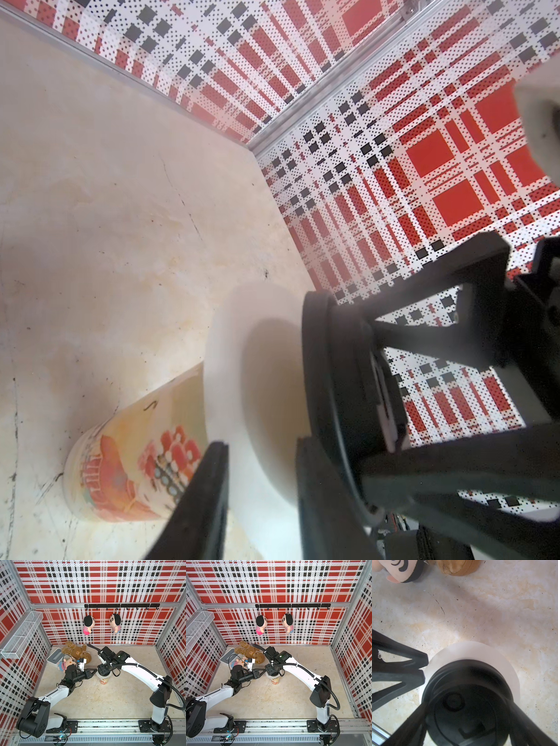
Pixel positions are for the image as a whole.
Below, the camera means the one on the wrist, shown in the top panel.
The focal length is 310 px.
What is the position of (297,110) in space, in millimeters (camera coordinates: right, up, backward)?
(39, 396, -789)

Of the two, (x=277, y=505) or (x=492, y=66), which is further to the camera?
(x=492, y=66)

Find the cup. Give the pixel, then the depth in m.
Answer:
(142, 461), 0.151 m

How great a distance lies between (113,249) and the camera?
309 mm

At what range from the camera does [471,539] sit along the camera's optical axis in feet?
0.331

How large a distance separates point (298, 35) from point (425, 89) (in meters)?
0.294

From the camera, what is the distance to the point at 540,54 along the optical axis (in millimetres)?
618

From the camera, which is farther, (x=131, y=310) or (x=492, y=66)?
(x=492, y=66)

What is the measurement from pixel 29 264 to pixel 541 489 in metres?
0.310

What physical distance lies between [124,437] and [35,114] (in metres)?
0.312

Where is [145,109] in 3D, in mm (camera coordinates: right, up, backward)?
(-207, 245, -468)

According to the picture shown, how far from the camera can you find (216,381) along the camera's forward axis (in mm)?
117

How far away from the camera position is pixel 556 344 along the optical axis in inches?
4.96

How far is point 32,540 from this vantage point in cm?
17.7

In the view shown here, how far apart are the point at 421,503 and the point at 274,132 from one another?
83.3cm

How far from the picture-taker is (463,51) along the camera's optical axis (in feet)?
2.185

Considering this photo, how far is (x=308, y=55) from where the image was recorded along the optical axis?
2.192 ft

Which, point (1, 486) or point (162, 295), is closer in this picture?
point (1, 486)
